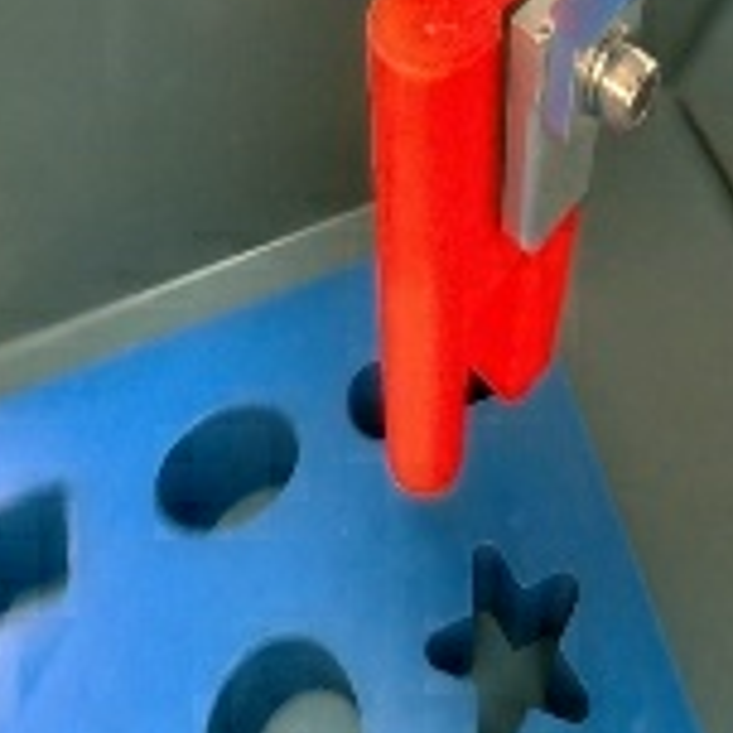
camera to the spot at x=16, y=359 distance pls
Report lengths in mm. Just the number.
332
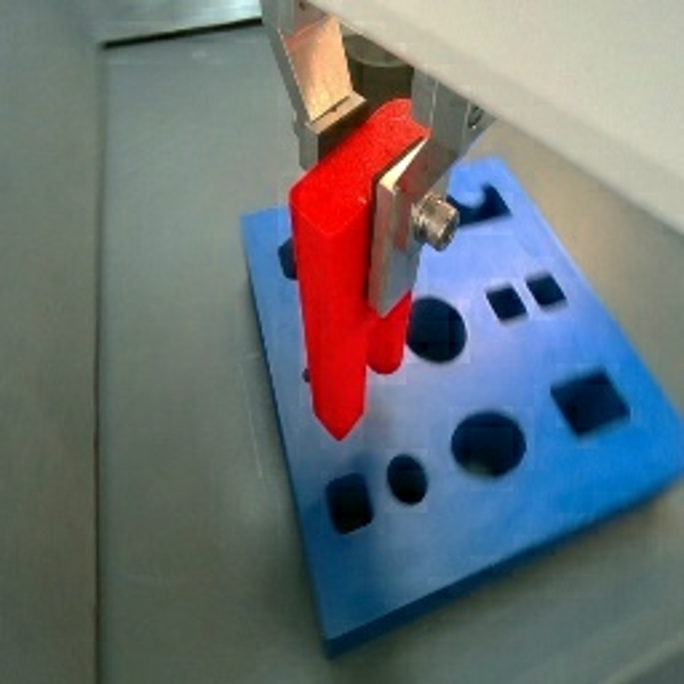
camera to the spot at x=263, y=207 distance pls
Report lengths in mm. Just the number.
401
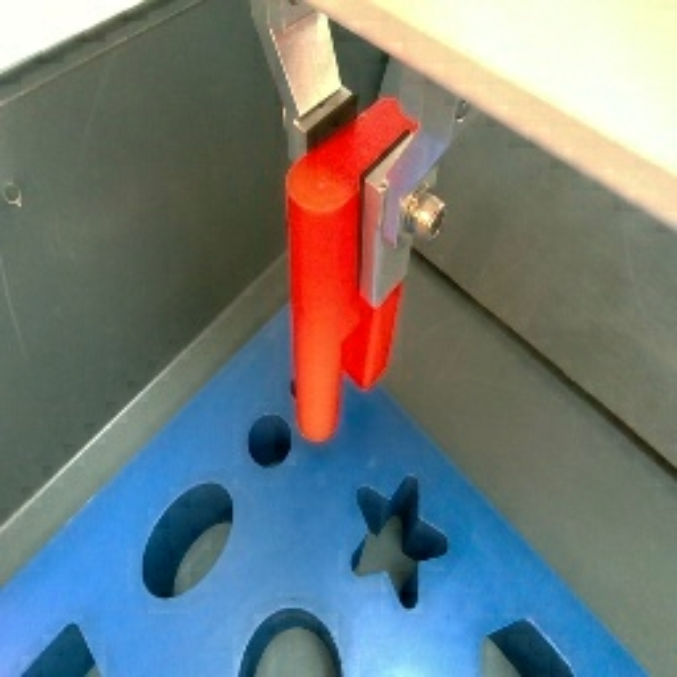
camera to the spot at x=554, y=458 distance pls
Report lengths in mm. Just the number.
268
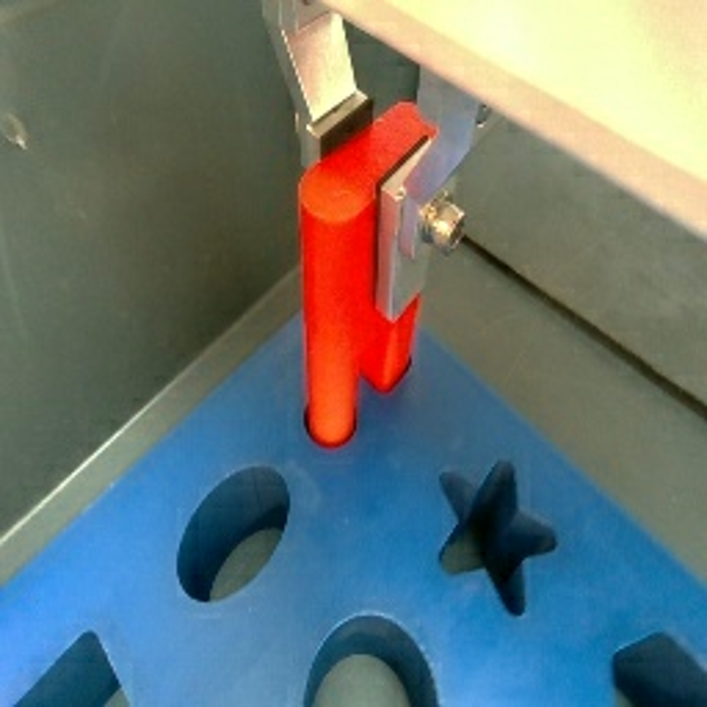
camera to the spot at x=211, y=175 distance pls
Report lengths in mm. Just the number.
236
